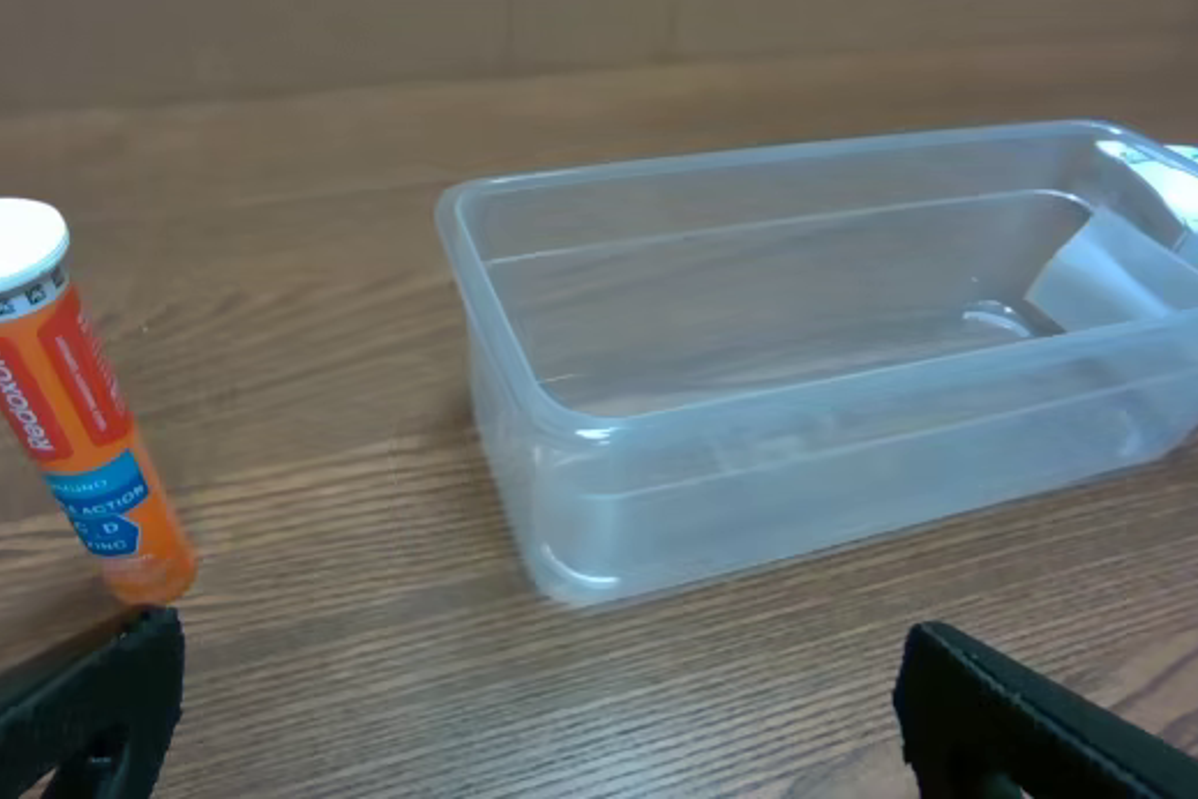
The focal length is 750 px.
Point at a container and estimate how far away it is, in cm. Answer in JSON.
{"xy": [829, 340], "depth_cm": 37.3}
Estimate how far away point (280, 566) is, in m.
0.264
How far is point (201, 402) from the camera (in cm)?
32.0
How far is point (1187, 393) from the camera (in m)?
0.280
